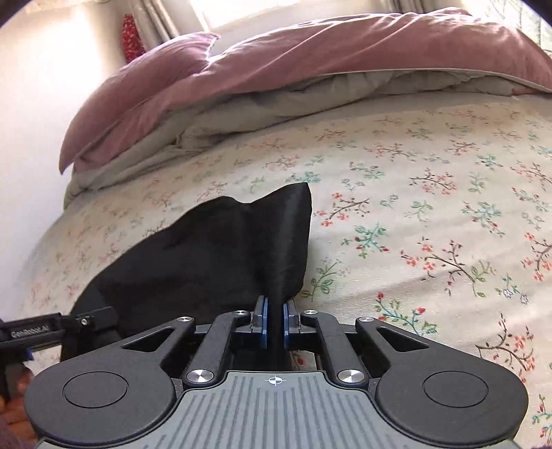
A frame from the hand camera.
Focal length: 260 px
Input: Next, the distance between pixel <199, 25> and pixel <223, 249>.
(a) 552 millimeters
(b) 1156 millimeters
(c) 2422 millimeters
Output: (c) 2422 millimeters
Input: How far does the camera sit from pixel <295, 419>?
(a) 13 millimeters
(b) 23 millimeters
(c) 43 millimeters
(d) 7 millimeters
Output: (c) 43 millimeters
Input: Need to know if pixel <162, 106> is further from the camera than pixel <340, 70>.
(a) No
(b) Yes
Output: (b) Yes
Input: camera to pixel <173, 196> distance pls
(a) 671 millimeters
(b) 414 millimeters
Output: (b) 414 millimeters
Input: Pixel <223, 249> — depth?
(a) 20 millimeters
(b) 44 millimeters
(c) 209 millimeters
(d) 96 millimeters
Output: (c) 209 millimeters
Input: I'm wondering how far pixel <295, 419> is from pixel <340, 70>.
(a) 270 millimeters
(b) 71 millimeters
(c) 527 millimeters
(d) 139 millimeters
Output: (c) 527 millimeters
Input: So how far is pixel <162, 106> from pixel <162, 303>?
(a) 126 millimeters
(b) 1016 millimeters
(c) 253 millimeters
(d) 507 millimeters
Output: (d) 507 millimeters
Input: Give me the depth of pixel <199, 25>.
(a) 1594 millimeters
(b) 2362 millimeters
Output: (a) 1594 millimeters
